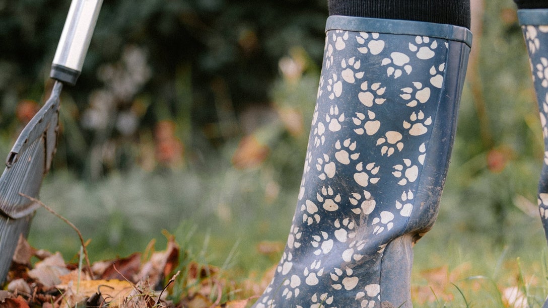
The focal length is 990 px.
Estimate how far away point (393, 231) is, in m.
1.012
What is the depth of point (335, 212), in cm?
104.0
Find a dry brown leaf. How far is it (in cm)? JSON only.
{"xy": [91, 289], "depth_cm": 114.0}
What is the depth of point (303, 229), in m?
1.063
